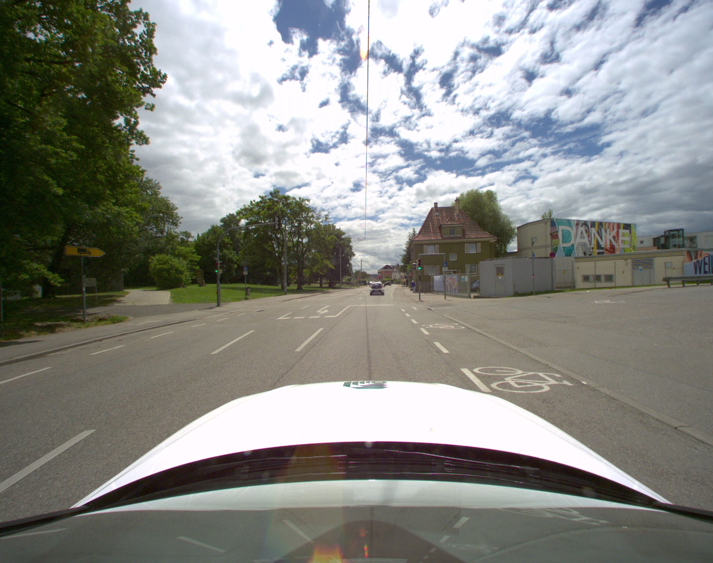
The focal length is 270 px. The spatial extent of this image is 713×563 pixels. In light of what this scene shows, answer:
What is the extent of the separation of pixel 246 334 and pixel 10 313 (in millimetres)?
13993

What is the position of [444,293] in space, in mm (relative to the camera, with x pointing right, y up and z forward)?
(8331, -1376, 26772)

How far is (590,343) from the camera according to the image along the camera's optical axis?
5.84 metres

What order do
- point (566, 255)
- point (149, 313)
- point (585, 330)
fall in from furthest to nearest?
point (566, 255)
point (149, 313)
point (585, 330)

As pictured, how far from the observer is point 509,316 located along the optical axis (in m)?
10.4

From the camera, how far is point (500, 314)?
1084cm

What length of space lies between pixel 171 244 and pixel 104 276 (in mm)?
39992

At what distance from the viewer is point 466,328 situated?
8489mm

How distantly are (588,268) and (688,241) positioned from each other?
5393 centimetres

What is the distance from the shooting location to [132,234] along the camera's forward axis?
18.1 metres

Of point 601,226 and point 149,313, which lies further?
point 601,226

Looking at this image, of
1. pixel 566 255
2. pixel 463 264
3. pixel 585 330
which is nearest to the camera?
pixel 585 330

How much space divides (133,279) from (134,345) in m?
61.7

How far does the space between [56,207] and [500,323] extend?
16.3 meters

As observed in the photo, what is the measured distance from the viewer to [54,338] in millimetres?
8873

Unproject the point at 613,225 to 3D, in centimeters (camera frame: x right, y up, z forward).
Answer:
(4232, 906, 4480)

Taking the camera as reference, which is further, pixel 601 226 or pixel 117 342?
pixel 601 226

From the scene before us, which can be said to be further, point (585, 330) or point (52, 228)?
point (52, 228)

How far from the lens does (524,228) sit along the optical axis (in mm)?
45371

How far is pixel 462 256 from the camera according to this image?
117 feet

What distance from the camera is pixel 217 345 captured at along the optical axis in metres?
7.07

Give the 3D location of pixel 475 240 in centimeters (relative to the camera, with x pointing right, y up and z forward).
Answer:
(1509, 515, 3528)

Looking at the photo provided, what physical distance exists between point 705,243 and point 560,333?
8675 cm
